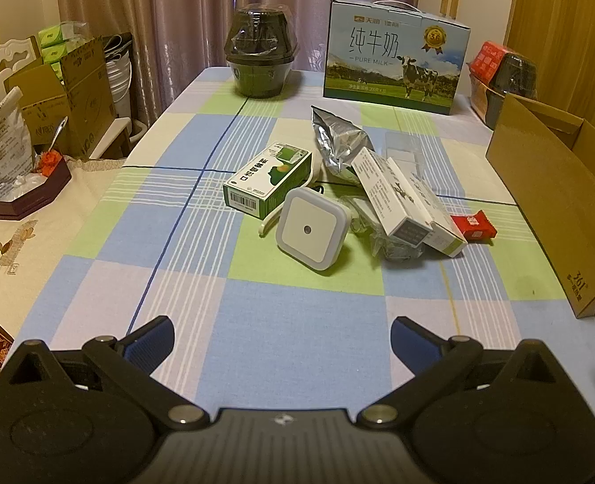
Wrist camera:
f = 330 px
camera-to-silver foil pouch at [337, 145] distance:
16.3 in
farther object (the green-and-white box at [268, 178] | the dark wrapped pot at [261, 58]):
The dark wrapped pot
the white square night light at [311, 230] distance from viewpoint:
11.9 in
